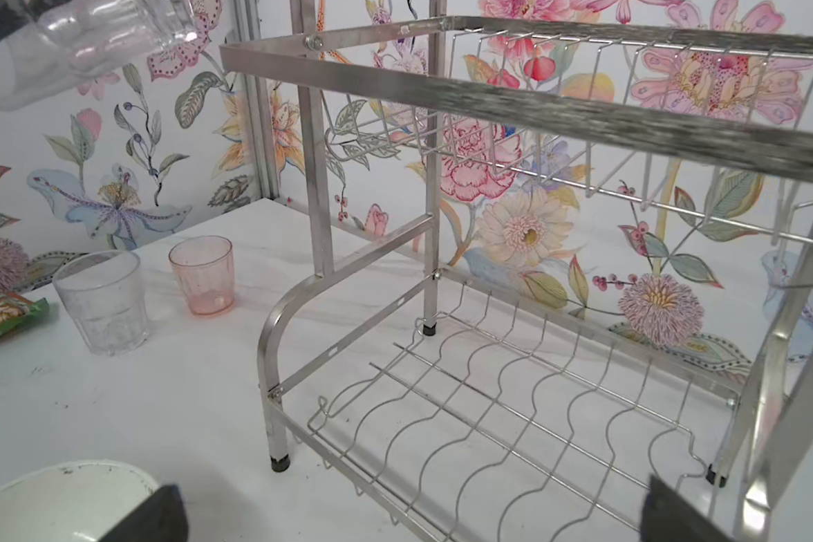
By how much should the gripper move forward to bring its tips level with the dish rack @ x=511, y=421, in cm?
27.6 cm from the fingertips.
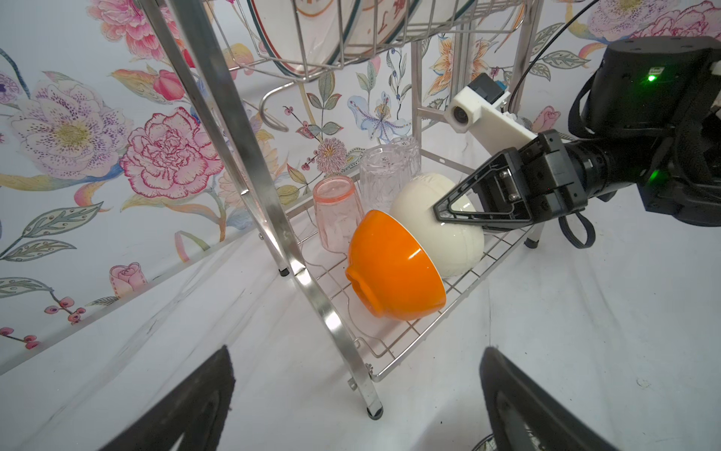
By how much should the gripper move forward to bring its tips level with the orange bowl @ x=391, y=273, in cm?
11.6 cm from the fingertips.
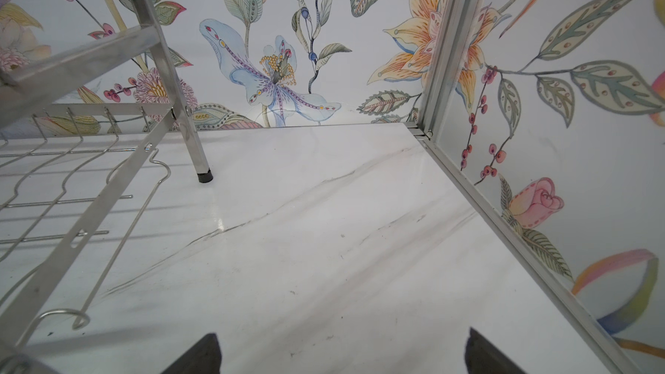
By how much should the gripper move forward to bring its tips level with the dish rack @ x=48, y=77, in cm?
6.7 cm from the fingertips.
